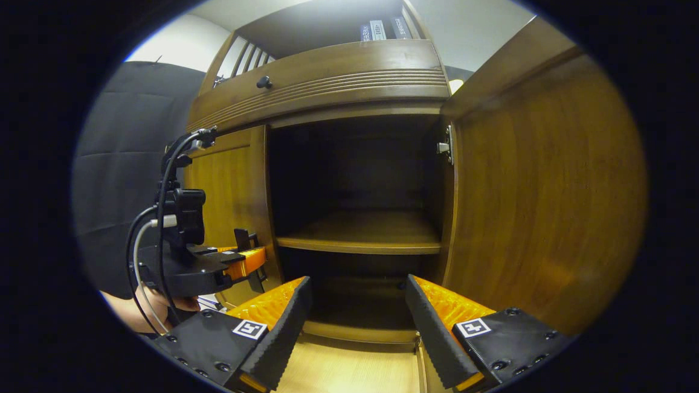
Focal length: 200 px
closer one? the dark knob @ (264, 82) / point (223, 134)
Looks like the dark knob @ (264, 82).
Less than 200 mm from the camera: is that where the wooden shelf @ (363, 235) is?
no
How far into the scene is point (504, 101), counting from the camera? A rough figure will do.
About 91 mm from the camera.
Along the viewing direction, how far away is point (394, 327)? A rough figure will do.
It's about 382 mm away.
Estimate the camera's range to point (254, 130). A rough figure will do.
The depth is 289 mm.
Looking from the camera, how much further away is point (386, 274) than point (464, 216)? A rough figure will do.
About 525 mm.
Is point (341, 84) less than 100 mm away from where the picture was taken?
no
